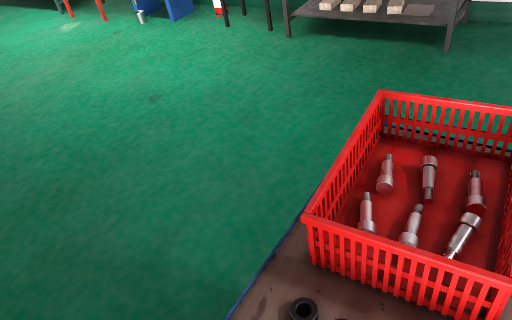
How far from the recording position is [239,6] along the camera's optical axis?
14.875 feet

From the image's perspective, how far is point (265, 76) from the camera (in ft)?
10.09

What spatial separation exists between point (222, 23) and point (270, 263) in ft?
13.18

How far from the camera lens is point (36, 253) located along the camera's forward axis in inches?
78.23

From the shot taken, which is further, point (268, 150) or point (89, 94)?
point (89, 94)

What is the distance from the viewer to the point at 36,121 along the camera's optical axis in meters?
3.13

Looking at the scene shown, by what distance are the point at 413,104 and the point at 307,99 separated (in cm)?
70.8

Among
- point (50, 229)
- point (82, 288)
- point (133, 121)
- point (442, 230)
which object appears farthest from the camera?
point (133, 121)

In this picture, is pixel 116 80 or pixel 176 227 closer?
pixel 176 227

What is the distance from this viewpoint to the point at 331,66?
302.4 cm

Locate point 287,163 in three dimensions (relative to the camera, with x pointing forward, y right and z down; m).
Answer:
(2.210, 0.185, 0.021)

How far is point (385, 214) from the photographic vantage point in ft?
1.94

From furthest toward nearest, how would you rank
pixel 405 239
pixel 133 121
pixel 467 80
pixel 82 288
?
pixel 133 121, pixel 467 80, pixel 82 288, pixel 405 239

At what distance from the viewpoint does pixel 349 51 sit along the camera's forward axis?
10.409 feet

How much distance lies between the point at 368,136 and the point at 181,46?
11.592ft

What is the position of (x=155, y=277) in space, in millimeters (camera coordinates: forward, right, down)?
(1749, -467, 547)

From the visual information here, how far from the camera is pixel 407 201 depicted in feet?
1.98

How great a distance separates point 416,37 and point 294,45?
1037 millimetres

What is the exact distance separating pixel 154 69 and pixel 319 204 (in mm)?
3334

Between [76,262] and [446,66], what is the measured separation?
8.935ft

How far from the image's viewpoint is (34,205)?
2.29 meters

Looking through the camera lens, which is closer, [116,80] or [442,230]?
[442,230]

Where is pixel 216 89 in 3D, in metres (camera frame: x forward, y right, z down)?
(3.043, -0.320, -0.571)
